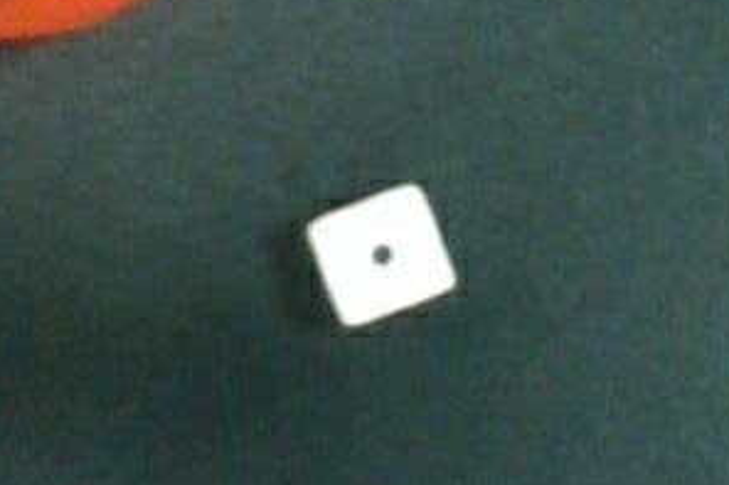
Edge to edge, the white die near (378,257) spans 1.7 cm.
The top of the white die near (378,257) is 1.6 cm above the table.
